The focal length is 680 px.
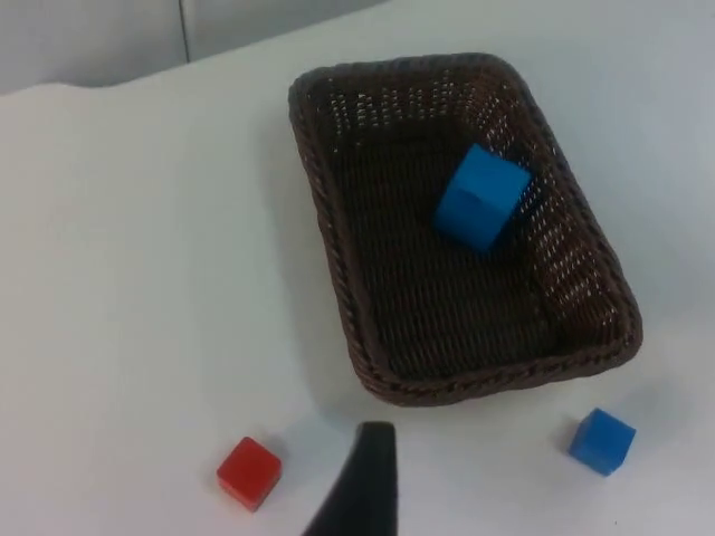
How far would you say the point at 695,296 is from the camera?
55.1 cm

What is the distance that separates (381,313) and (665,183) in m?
0.302

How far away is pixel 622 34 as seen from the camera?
0.729 m

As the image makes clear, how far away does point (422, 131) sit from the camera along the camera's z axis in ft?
1.956

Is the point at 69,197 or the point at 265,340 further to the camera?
the point at 69,197

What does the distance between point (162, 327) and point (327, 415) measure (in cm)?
13.4

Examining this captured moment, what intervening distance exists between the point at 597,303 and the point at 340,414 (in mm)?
191

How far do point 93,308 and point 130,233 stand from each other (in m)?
0.069

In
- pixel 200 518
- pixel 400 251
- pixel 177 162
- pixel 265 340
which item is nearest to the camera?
pixel 200 518

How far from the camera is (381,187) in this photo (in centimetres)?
56.6

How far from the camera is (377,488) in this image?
0.120 metres

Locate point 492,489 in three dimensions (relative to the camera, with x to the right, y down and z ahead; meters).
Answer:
(0.085, 0.136, 0.449)

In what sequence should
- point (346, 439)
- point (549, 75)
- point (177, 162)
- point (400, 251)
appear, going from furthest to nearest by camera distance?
point (549, 75), point (177, 162), point (400, 251), point (346, 439)

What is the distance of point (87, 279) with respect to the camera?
0.502 meters

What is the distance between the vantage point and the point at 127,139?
1.899 feet

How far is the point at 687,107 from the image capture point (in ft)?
2.212

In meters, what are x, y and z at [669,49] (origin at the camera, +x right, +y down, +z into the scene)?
(0.322, -0.241, 0.722)

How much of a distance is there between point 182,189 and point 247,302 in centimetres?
11.9

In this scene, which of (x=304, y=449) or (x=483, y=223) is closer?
(x=304, y=449)

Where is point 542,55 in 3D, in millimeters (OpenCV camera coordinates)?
(182, -227, 696)

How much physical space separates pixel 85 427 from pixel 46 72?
323 mm

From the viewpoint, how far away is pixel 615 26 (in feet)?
2.410

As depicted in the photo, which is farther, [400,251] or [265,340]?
[400,251]
